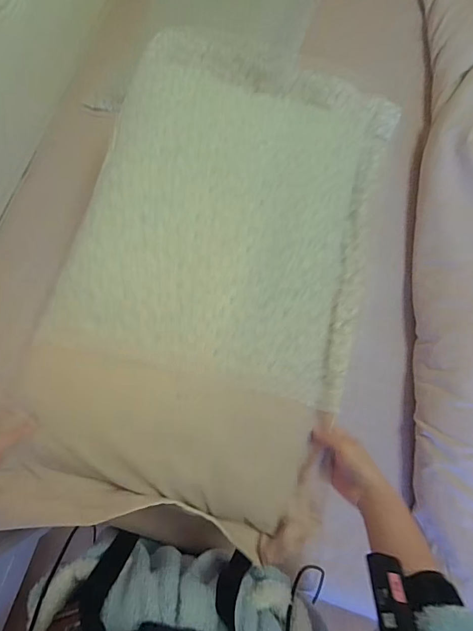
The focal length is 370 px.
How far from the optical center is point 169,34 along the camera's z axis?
25.00 inches

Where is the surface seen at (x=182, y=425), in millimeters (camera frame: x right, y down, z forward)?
(-78, 153, 515)

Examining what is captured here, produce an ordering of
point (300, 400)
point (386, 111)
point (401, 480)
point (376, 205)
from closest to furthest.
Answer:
point (300, 400) < point (386, 111) < point (401, 480) < point (376, 205)

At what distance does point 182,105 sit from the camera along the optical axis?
23.18 inches

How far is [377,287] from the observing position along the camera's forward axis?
3.098ft

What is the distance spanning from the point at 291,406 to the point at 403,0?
1196 mm

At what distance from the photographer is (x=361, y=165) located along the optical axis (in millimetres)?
699

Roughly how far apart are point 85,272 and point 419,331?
696mm

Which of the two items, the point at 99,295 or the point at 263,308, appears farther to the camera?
the point at 263,308

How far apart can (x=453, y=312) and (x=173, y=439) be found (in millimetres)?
621

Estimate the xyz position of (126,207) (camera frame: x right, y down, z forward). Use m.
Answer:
(-0.167, -0.160, 0.544)

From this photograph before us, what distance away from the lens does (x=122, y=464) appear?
1.641ft

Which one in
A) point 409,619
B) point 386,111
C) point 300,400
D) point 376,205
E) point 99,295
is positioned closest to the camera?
point 409,619

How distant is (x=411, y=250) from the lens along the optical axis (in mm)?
930

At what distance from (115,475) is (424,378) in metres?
0.63

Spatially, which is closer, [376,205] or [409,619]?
[409,619]

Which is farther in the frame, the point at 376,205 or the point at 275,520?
the point at 376,205

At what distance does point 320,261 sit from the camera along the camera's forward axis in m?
0.60

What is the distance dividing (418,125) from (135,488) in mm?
1074

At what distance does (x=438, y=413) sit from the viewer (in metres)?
0.75

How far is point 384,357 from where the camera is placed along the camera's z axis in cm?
88.5

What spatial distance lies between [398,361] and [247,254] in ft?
1.57

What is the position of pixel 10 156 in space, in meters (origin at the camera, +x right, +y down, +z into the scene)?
(-0.534, -0.372, 0.832)
